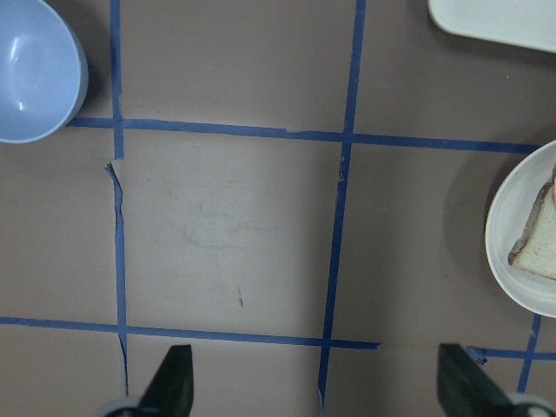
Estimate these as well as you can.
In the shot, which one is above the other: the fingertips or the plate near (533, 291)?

the plate near (533, 291)

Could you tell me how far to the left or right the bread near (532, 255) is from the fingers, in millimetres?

249 millimetres to the right

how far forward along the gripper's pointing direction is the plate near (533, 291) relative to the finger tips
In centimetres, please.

27.9 centimetres

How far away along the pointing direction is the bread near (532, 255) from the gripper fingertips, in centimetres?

26.3 centimetres

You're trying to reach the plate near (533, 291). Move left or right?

right

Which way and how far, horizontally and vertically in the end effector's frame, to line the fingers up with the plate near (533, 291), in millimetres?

264 millimetres to the right / 64 millimetres down

